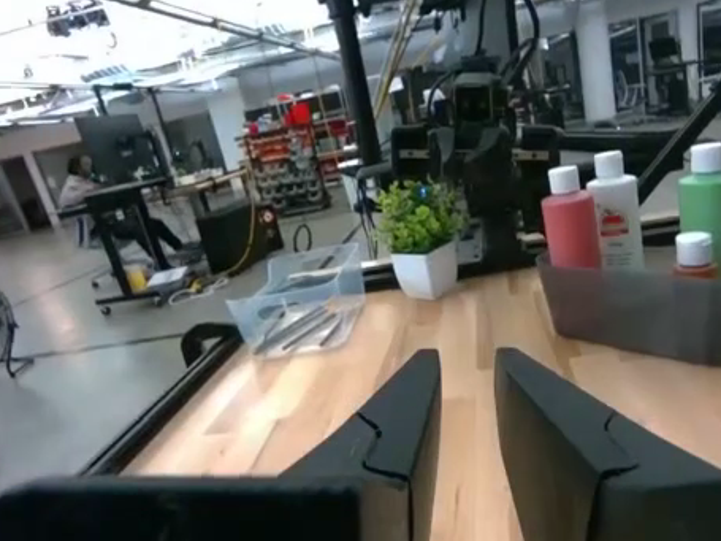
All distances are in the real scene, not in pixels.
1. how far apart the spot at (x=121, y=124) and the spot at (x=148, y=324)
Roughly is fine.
The distance is about 1.55 meters.
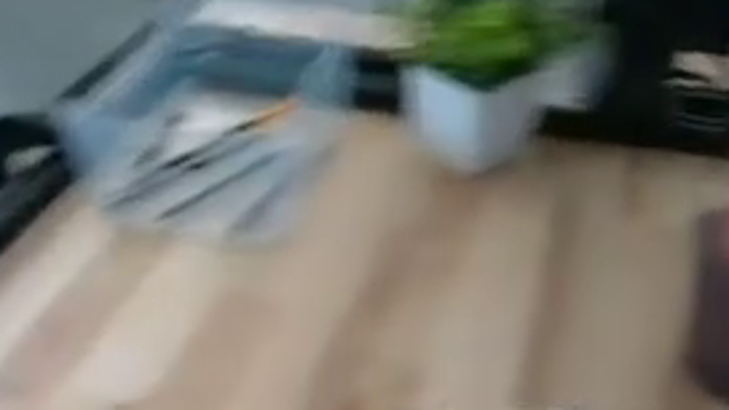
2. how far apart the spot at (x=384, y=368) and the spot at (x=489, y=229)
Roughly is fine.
The distance is about 0.14 meters.
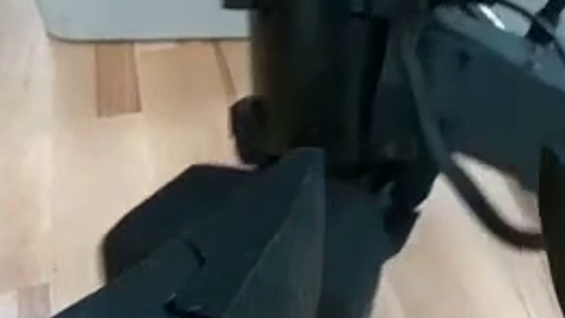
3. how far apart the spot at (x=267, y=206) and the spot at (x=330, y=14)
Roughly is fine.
The distance is about 0.11 meters.
